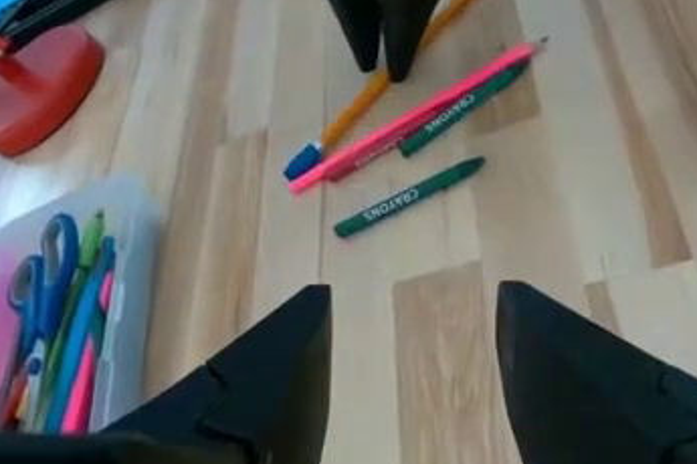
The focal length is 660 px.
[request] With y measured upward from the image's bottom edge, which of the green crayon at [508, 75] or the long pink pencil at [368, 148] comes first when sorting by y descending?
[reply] the green crayon
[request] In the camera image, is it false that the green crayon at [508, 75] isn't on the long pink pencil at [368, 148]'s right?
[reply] yes
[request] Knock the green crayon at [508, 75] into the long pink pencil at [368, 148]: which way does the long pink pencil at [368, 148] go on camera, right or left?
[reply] left
